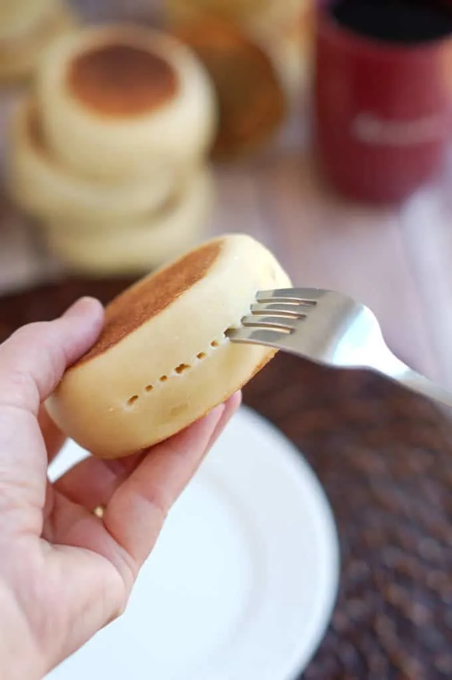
[request] What length does the golden brown muffin at (x=167, y=351) have?
Options: 8.0 cm | 12.6 cm
[reply] 8.0 cm
[request] What's the distance to the golden brown muffin at (x=167, y=351) from the camera position?
Options: 18.9 cm | 9.6 cm | 4.9 cm | 37.2 cm
[reply] 37.2 cm
